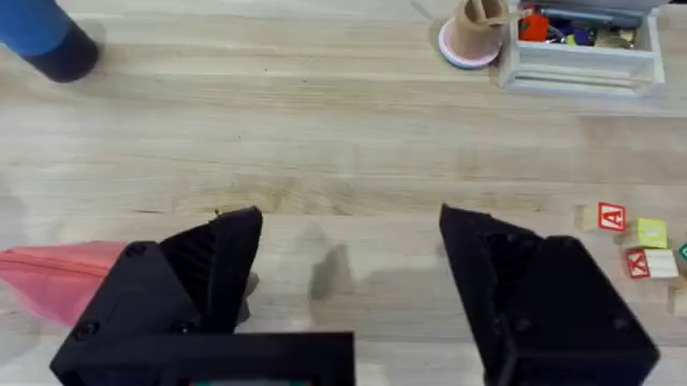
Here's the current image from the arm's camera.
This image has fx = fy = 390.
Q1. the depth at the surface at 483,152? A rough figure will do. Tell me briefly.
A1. The depth at the surface at 483,152 is 484 mm.

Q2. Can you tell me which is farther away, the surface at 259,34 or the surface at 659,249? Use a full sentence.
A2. In this photo, of the surface at 259,34 and the surface at 659,249, the more distant one is the surface at 259,34.

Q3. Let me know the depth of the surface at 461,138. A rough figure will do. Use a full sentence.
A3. From the lens, the surface at 461,138 is about 489 mm away.

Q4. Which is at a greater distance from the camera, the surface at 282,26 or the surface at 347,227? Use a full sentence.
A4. Measured from the camera, the farther of the surface at 282,26 and the surface at 347,227 is the surface at 282,26.

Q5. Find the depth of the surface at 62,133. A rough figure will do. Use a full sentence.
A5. The range from the camera to the surface at 62,133 is 485 mm.

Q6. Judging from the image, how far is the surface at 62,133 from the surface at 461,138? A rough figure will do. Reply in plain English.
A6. Straight-line distance, the surface at 62,133 to the surface at 461,138: 494 mm.

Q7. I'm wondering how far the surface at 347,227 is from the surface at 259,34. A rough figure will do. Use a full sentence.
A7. The distance separating the surface at 259,34 and the surface at 347,227 is roughly 290 mm.

